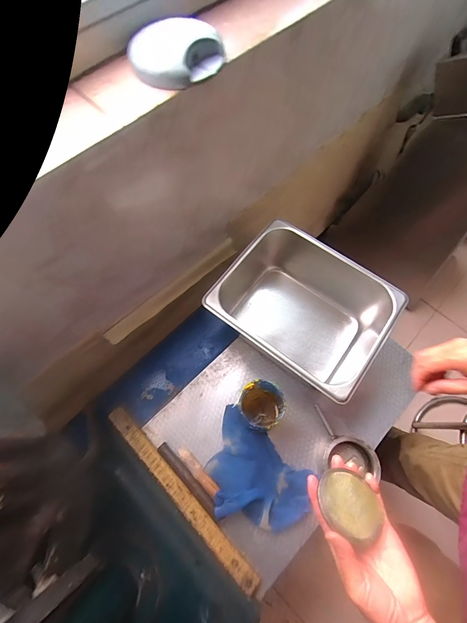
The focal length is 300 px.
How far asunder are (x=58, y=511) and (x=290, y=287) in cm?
60.9

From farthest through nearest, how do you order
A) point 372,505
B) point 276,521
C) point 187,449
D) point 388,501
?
point 388,501 > point 187,449 > point 276,521 > point 372,505

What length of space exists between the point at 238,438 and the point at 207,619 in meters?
0.277

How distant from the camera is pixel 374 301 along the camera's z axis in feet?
2.040

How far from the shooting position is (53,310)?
453mm

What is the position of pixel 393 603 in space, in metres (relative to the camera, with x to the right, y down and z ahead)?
(0.172, 0.315, 0.322)

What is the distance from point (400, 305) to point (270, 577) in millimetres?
555

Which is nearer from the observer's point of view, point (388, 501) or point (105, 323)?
point (105, 323)

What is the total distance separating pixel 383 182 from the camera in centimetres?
108.1

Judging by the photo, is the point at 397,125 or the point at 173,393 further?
the point at 397,125

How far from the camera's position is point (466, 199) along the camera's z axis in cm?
102.9

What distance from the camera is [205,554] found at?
1.727 ft

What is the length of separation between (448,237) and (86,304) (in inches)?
54.57

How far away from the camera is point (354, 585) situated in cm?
32.4

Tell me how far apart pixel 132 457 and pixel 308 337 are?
0.452 metres

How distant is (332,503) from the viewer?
1.201 feet

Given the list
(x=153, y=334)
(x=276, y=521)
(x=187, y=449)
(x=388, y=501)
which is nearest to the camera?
(x=276, y=521)

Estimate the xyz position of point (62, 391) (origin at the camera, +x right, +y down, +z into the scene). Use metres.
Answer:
(-0.350, 0.164, 0.611)

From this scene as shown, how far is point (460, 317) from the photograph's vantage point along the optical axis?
157.3cm

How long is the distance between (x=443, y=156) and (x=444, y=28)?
1.154 ft

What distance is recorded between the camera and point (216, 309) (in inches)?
22.78

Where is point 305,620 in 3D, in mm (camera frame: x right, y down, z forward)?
(222, 955, 925)

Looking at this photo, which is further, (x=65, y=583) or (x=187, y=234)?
(x=187, y=234)
